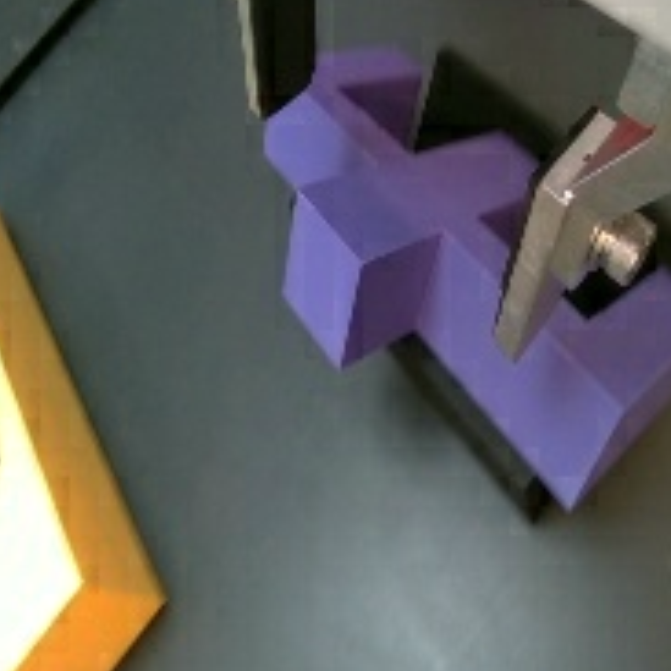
Prompt: Work out how much farther pixel x=163, y=97 lies from the camera than pixel x=262, y=247 does.
A. 42.0 cm B. 11.6 cm C. 6.1 cm D. 22.1 cm
Response: C.

Prompt: Kindly provide the distance between pixel x=372, y=372 and pixel x=166, y=276.
A. 8.4 cm B. 26.8 cm C. 12.4 cm D. 18.2 cm
Response: C.

Prompt: If you measured straight from pixel x=163, y=97 to pixel x=12, y=309 with a ruler, what would you get?
A. 23.8 cm B. 44.1 cm C. 12.9 cm D. 81.8 cm
Response: C.

Prompt: Checking: how far is pixel x=185, y=658 from my camera right now?
A. 23.8 cm B. 14.6 cm
Response: A.

